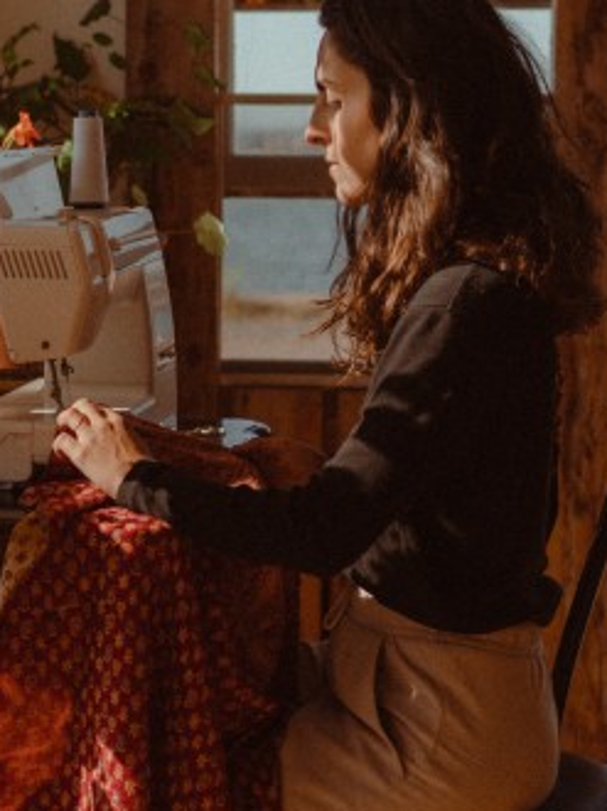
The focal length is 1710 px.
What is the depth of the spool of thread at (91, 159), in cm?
227.7
